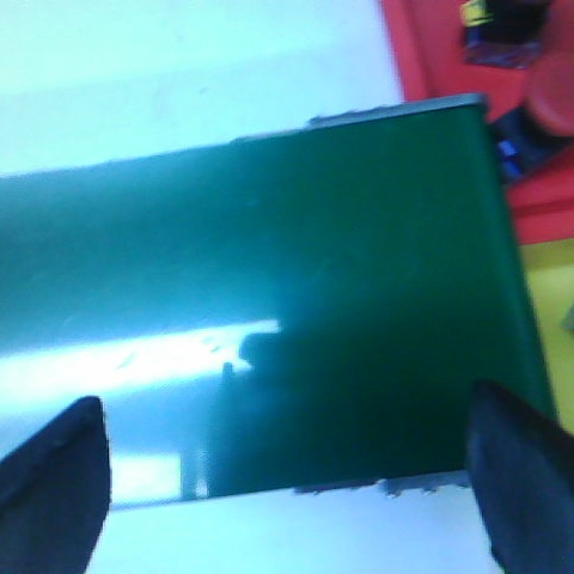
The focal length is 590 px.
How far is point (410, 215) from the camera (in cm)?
24.8
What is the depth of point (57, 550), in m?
0.091
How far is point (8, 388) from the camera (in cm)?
23.9
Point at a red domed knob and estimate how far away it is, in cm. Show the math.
Pixel: (573, 95)
Edge pixels: (571, 53), (571, 136)
Apparent span = 136 − 53 = 83 px
Real span ≈ 3.6 cm
Depth = focal length × real span / apparent span = 590 × 3.6 / 83 = 25.6 cm
